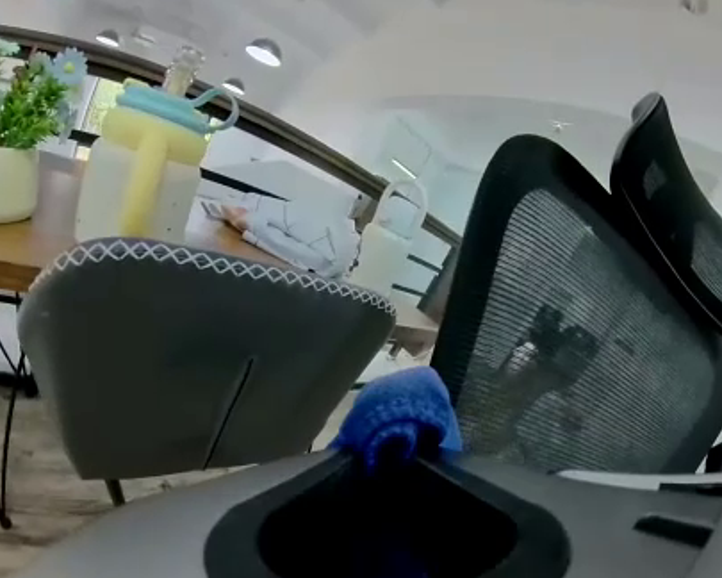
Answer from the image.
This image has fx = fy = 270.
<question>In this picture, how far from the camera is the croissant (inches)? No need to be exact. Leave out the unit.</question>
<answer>no croissant visible</answer>
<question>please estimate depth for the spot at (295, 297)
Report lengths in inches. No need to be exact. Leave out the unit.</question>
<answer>7</answer>
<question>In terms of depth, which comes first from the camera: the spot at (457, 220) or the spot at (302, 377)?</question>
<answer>spot at (302, 377)</answer>
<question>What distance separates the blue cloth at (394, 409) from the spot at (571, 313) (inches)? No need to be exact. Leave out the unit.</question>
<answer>8</answer>
